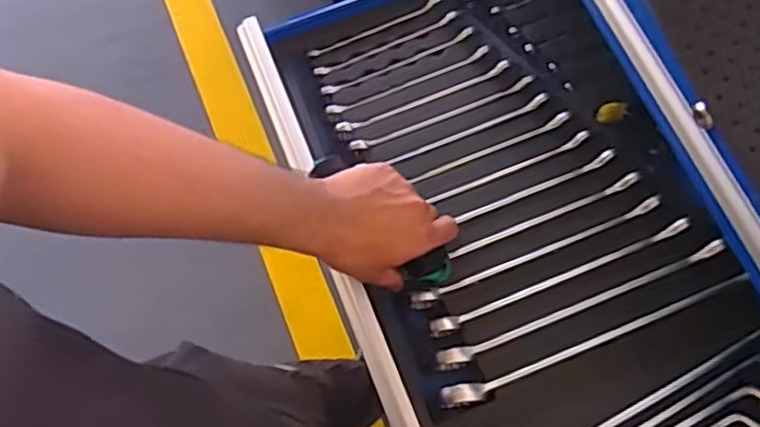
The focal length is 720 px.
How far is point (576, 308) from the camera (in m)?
0.621
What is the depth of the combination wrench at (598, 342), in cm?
60.7
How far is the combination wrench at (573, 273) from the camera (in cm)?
63.5
